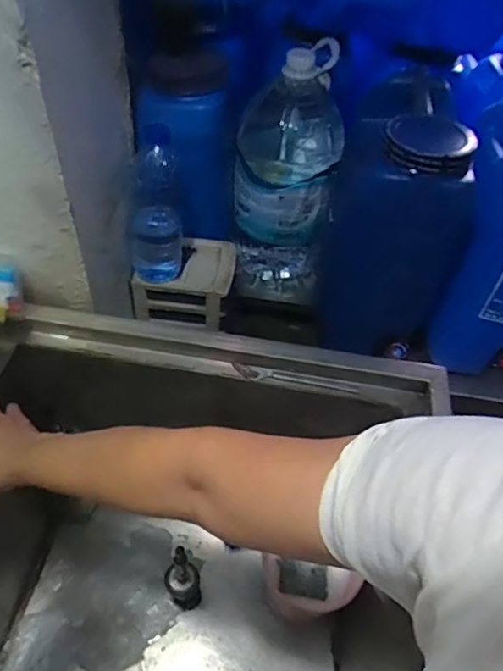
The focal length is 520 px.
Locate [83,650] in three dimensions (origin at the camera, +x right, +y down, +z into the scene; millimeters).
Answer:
(-254, 476, 771)

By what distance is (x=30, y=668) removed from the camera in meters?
0.752

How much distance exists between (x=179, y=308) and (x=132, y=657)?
54.8 cm

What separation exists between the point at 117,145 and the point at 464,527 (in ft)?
2.200

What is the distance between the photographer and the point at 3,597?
0.805m

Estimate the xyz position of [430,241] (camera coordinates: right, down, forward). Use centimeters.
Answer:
(28.5, -14.9, 83.0)

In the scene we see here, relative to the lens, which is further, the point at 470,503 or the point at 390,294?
the point at 390,294

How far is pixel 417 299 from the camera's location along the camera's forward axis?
96.5 centimetres

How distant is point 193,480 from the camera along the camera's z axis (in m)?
0.384

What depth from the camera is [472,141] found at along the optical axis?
664 millimetres

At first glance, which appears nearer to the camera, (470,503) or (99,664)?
(470,503)

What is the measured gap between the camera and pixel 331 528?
0.289 metres

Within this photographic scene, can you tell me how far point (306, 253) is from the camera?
101.5 centimetres

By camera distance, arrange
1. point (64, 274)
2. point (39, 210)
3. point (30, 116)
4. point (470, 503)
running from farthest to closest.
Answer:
point (64, 274) → point (39, 210) → point (30, 116) → point (470, 503)

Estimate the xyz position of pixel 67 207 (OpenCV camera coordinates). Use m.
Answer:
(-0.210, -0.146, 0.592)

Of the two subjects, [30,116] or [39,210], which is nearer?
[30,116]

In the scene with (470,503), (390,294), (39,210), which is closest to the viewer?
(470,503)

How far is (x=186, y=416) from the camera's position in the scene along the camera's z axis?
3.180ft

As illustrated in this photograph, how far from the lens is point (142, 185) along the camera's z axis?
752 millimetres

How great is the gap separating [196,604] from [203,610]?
14 millimetres

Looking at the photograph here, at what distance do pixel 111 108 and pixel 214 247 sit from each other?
0.293m

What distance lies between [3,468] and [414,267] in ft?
2.322

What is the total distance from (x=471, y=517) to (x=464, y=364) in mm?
809
